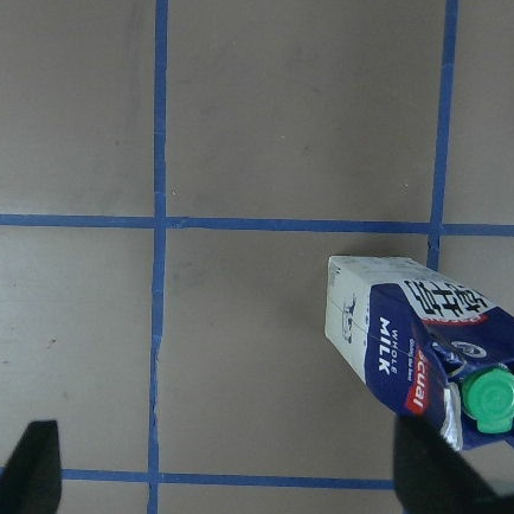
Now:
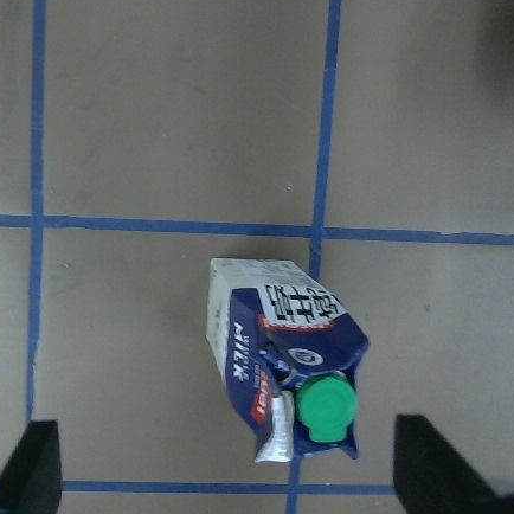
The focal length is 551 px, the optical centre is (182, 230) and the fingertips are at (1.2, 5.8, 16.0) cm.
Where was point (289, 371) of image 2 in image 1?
[460, 363]
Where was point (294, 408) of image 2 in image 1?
[460, 399]
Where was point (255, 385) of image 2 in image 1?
[409, 378]
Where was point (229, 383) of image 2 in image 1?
[370, 377]
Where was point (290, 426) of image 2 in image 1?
[458, 417]
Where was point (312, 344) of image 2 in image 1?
[468, 337]
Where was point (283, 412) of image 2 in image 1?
[452, 403]
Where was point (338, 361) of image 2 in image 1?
[504, 354]
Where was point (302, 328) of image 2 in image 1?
[453, 322]
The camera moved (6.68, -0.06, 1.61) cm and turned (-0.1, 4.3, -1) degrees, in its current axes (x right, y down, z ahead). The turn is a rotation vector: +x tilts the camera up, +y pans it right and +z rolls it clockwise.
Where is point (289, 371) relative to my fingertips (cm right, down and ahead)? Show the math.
Same point in image 1: (460, 363)
Lens distortion: small
Corrected for the turn = (460, 363) rotated by (0.1, -4.3, 1) degrees = (408, 362)
Parallax in x = 408 − 289 = 119 px
Pixels from centre = 408 − 182 = 226 px
Depth = (focal length × move right − pixels from centre × move ahead) ÷ parallax = (551 × 6.68 − 226 × 1.61) ÷ 119 = (3680.68 − 363.86) ÷ 119 = 3316.82 ÷ 119 = 27.9 cm
Right of the camera = (x − centre x) × depth ÷ focal length = (289 − 182) × 27.9 ÷ 551 = 5.4 cm
Down from the camera = (y − centre y) × depth ÷ focal length = (371 − 230) × 27.9 ÷ 551 = 7.1 cm
Offset = (right, down, depth) − fingertips = (5.4, 7.1, 27.9) − (1.2, 5.8, 16.0) = (4.2, 1.3, 11.9) cm
Would closing now pinch that exact spot? no
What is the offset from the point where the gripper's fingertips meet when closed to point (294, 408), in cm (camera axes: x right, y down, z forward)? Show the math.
Same point in image 1: (460, 399)
Lens distortion: small
Corrected for the turn = (460, 399) rotated by (0.1, -4.3, 1) degrees = (407, 397)
Parallax in x = 407 − 294 = 113 px
Pixels from centre = 407 − 182 = 225 px
Depth = (focal length × move right − pixels from centre × move ahead) ÷ parallax = (551 × 6.68 − 225 × 1.61) ÷ 113 = (3680.68 − 362.25) ÷ 113 = 3318.43 ÷ 113 = 29.4 cm
Right of the camera = (x − centre x) × depth ÷ focal length = (294 − 182) × 29.4 ÷ 551 = 6.0 cm
Down from the camera = (y − centre y) × depth ÷ focal length = (408 − 230) × 29.4 ÷ 551 = 9.5 cm
Offset = (right, down, depth) − fingertips = (6.0, 9.5, 29.4) − (1.2, 5.8, 16.0) = (4.8, 3.7, 13.4) cm
Would closing now pinch that exact spot? no
